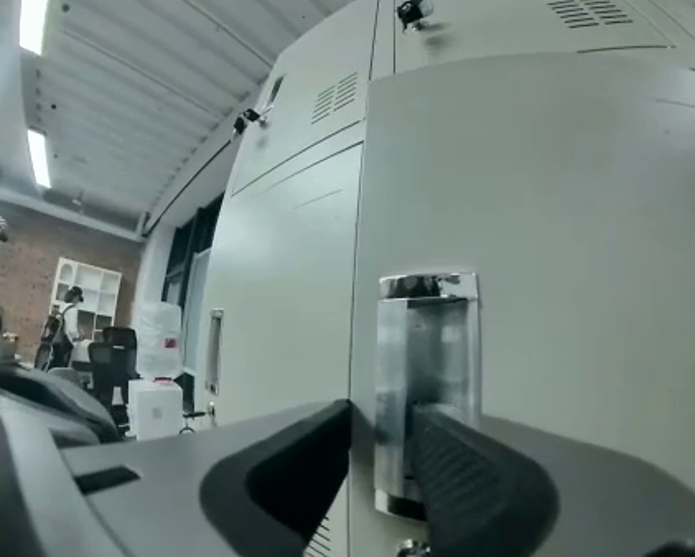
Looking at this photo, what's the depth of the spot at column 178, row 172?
Measured from the camera, the spot at column 178, row 172 is 264.3cm away.
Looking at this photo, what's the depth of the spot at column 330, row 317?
Measured from the camera, the spot at column 330, row 317 is 18.8cm away.
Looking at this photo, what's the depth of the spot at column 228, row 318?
Measured from the camera, the spot at column 228, row 318 is 29.2cm away.
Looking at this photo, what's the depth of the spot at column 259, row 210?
Measured from the camera, the spot at column 259, row 210 is 30.2cm away.
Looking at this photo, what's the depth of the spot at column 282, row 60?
Measured from the camera, the spot at column 282, row 60 is 46.5cm away.
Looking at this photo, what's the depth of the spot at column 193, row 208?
Measured from the camera, the spot at column 193, row 208 is 297.5cm away.
